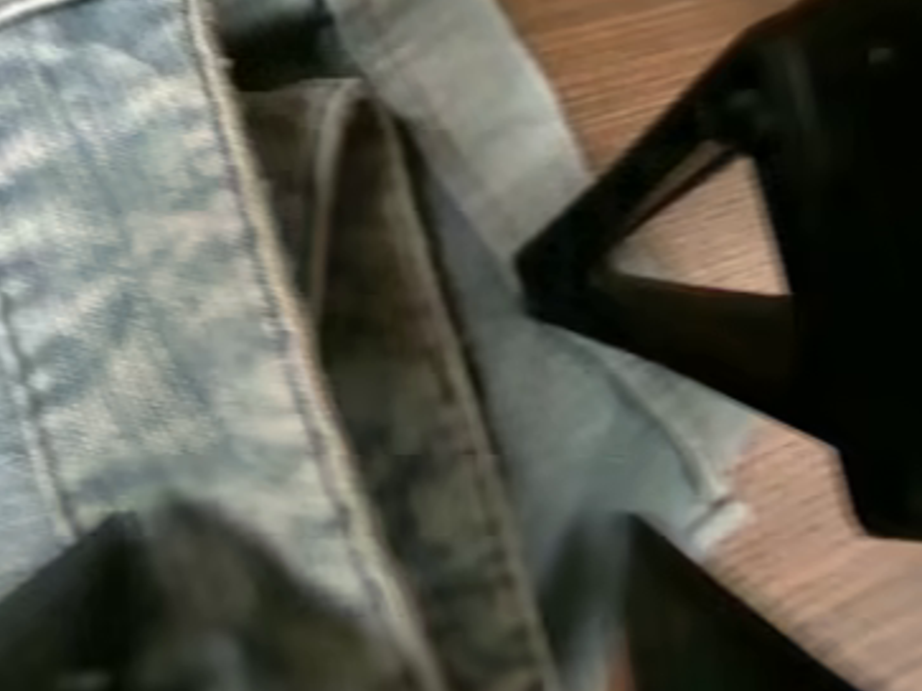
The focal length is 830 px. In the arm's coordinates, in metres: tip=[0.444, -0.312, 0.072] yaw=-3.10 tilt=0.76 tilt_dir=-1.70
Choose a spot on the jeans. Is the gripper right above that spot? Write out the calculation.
Jeans: at (67, 189)
Going straight down, the gripper lands at: (371, 554)
Offset right in the image: about -0.042 m
Offset up in the image: about 0.047 m
Image right, in the arm's axes = (cos(yaw), sin(yaw)) = (cos(-3.10), sin(-3.10)) = (-0.999, -0.042)
Image up, in the arm's axes = (-sin(yaw), cos(yaw)) = (0.042, -0.999)
Move = offset right * image right + offset up * image up = -0.042 * (-0.999, -0.042) + 0.047 * (0.042, -0.999) = (0.044, -0.045) m
Goal = tip + move = (0.444, -0.312) + (0.044, -0.045) = (0.488, -0.357) m
Distance to move = sqrt(0.044^2 + (-0.045)^2) = 0.063 m
Lined up (within 0.02 m)? 0.063 >= 0.02, so no
